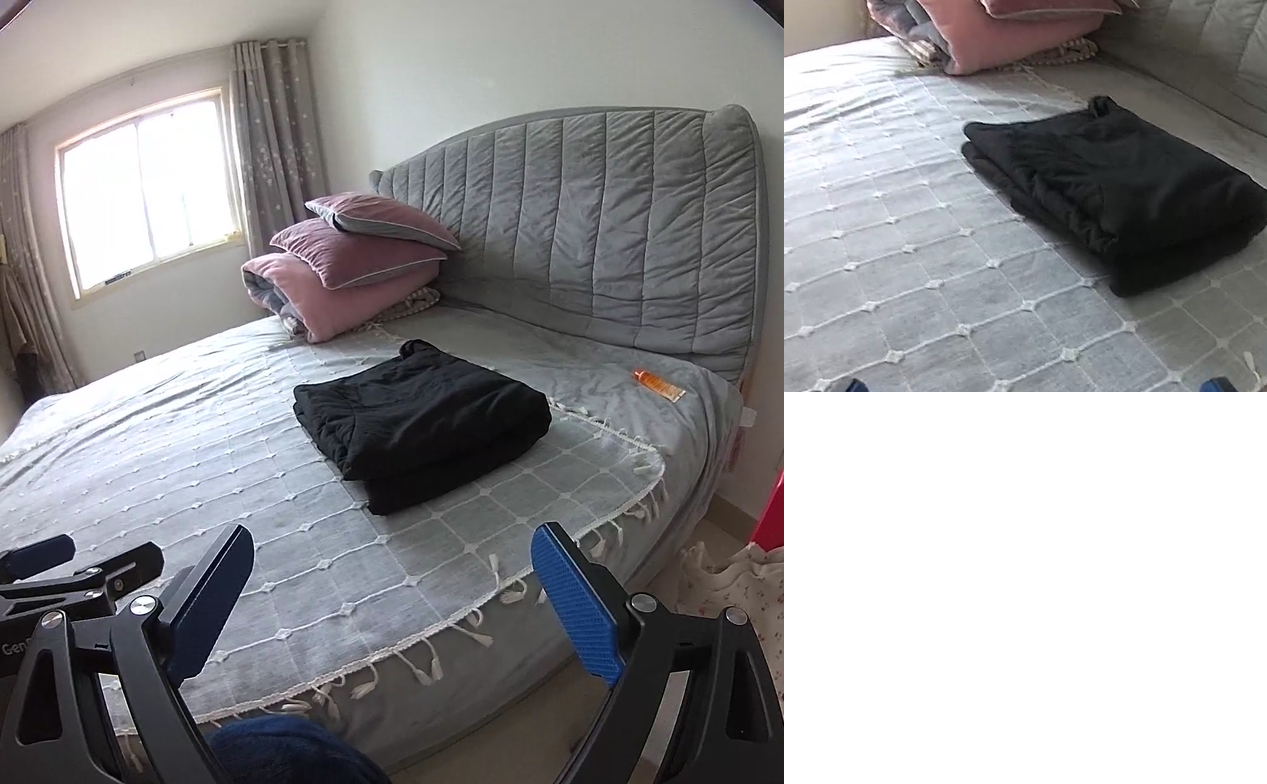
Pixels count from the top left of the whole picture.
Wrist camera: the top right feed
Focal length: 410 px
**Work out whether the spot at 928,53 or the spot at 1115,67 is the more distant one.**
spot at 1115,67

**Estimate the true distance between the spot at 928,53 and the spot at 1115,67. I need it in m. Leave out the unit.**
0.559

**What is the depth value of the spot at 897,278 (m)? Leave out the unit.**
0.395

